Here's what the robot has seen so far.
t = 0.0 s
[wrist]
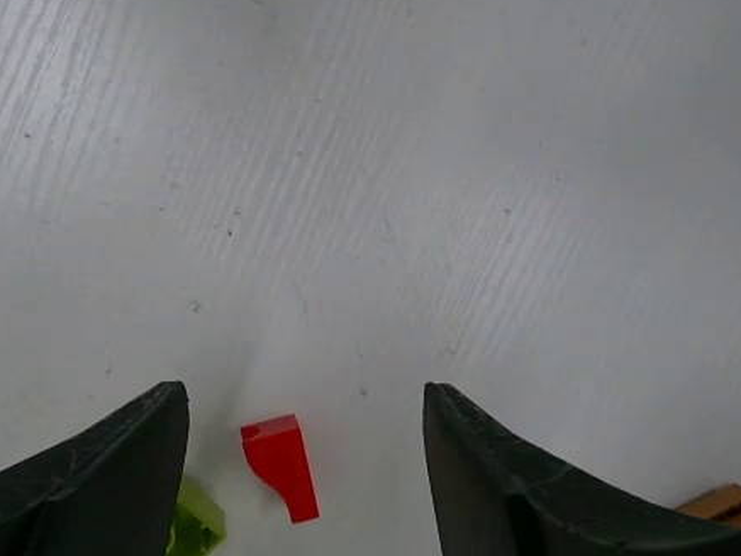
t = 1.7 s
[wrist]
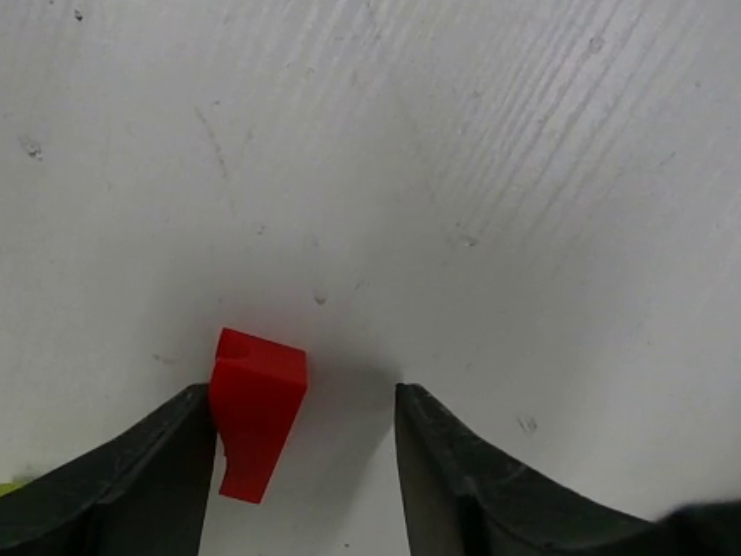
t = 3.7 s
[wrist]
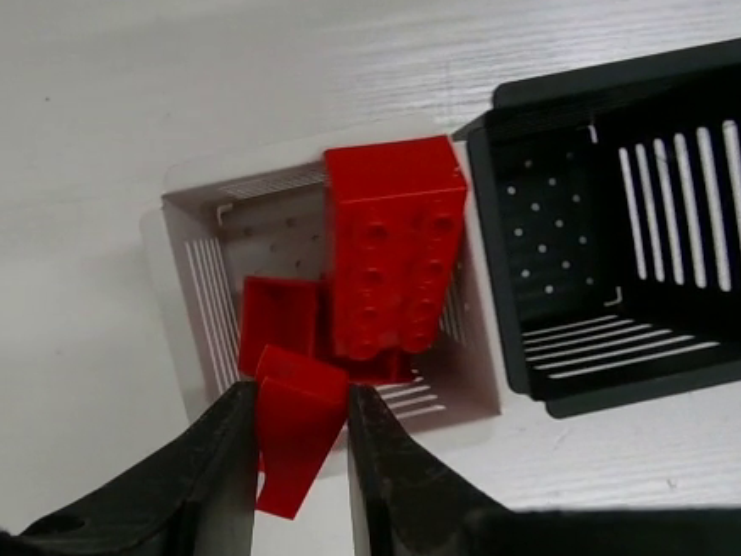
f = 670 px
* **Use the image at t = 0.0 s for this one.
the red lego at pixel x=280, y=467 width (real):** 17 millimetres
